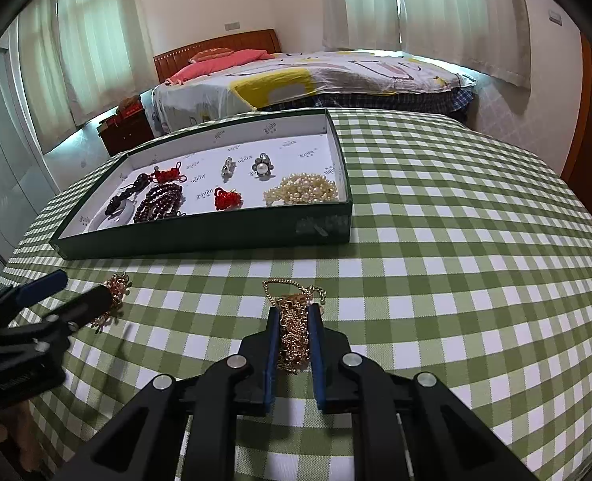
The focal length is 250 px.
1. I want the one farther from the camera, the point at [120, 95] or the point at [483, 215].
The point at [120, 95].
2. Say how far the point at [468, 119] is from the point at [483, 215]. Answer in inches.
60.6 in.
3. Tell me the distance from the viewpoint to the point at [417, 293]. Answer in inches.
5.1 in.
4. So which is further, the point at [355, 321] or the point at [161, 108]?
The point at [161, 108].
5. Report the depth value at the point at [440, 126]. Answer in inches.
12.2 in.
